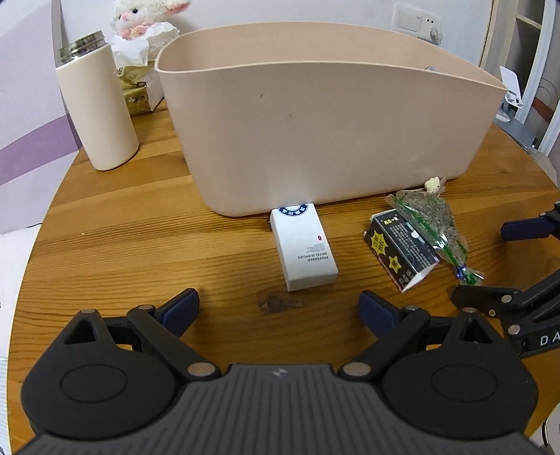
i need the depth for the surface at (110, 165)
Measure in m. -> about 0.248 m
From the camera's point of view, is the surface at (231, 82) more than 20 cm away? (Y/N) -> N
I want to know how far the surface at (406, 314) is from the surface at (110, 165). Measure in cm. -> about 30.5 cm
